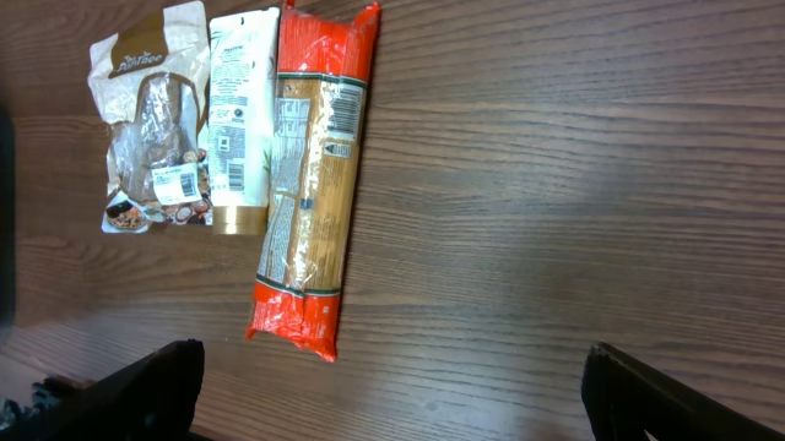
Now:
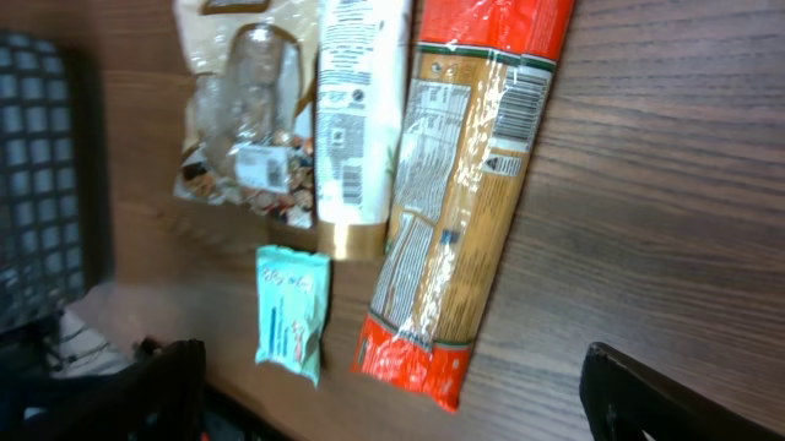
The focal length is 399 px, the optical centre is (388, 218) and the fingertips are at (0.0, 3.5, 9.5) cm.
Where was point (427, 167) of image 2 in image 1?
[289, 158]
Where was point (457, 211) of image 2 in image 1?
[309, 183]
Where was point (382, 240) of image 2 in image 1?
[264, 221]
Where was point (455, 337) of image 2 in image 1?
[322, 286]
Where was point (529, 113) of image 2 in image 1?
[350, 114]
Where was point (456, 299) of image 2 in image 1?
[318, 253]
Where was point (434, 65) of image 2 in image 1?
[287, 87]
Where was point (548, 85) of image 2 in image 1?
[364, 97]
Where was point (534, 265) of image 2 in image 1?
[374, 224]
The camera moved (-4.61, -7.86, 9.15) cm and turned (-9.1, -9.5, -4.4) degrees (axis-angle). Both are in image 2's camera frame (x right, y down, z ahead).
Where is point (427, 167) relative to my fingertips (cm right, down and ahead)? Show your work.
In image 1: (289, 158)
Lens distortion: small
With the camera's turn undone = (289, 158) rotated by (9.1, 9.5, 4.4) degrees = (362, 88)
Disparity in y = 88 − 167 = -79 px
Pixels from centre = 88 − 218 = -130 px
Depth = (focal length × move down − pixels from centre × move ahead) ÷ disparity = (399 × (-7.86) − (-130) × 9.15) ÷ (-79) = (-3136.14 − (-1189.5)) ÷ (-79) = -1946.64 ÷ (-79) = 24.6 cm
Right of the camera = (x − centre x) × depth ÷ focal length = (427 − 388) × 24.6 ÷ 399 = 2.4 cm
Down from the camera = (y − centre y) × depth ÷ focal length = (167 − 218) × 24.6 ÷ 399 = -3.1 cm
Offset = (right, down, depth) − fingertips = (2.4, -3.1, 24.6) − (0.0, 3.5, 9.5) = (2.4, -6.6, 15.1) cm
Between the fingers? no
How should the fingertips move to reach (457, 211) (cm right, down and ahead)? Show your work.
In image 1: (309, 183)
Lens distortion: small
With the camera's turn undone = (309, 183) rotated by (9.1, 9.5, 4.4) degrees = (380, 115)
Disparity in y = 115 − 211 = -96 px
Pixels from centre = 115 − 218 = -103 px
Depth = (focal length × move down − pixels from centre × move ahead) ÷ disparity = (399 × (-7.86) − (-103) × 9.15) ÷ (-96) = (-3136.14 − (-942.45)) ÷ (-96) = -2193.69 ÷ (-96) = 22.9 cm
Right of the camera = (x − centre x) × depth ÷ focal length = (457 − 388) × 22.9 ÷ 399 = 4.0 cm
Down from the camera = (y − centre y) × depth ÷ focal length = (211 − 218) × 22.9 ÷ 399 = -0.4 cm
Offset = (right, down, depth) − fingertips = (4.0, -0.4, 22.9) − (0.0, 3.5, 9.5) = (4.0, -3.9, 13.4) cm
Between the fingers? no
